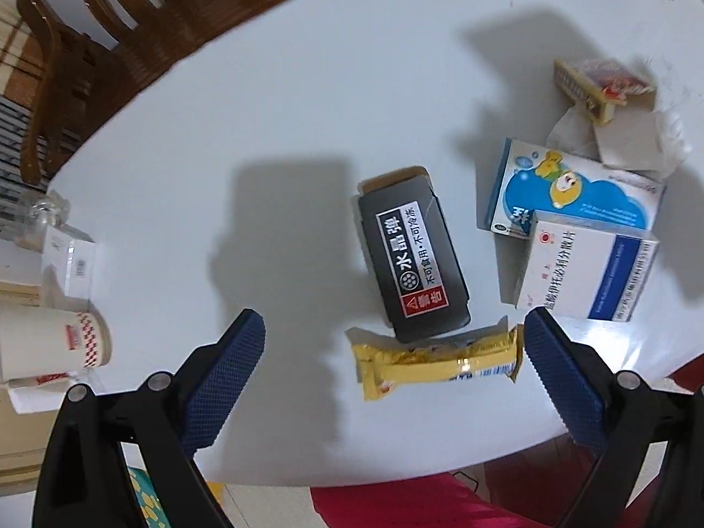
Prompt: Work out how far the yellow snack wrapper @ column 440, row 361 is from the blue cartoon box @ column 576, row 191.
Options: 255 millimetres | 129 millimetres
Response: 129 millimetres

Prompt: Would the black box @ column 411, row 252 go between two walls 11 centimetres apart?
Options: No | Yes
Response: Yes

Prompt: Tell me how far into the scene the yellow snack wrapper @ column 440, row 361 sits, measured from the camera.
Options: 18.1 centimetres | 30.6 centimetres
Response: 18.1 centimetres

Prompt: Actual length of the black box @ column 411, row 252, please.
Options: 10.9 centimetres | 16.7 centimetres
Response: 10.9 centimetres

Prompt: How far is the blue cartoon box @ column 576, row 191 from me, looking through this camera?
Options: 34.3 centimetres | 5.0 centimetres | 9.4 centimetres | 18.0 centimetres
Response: 18.0 centimetres

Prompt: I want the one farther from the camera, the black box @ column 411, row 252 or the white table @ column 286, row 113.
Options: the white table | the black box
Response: the white table

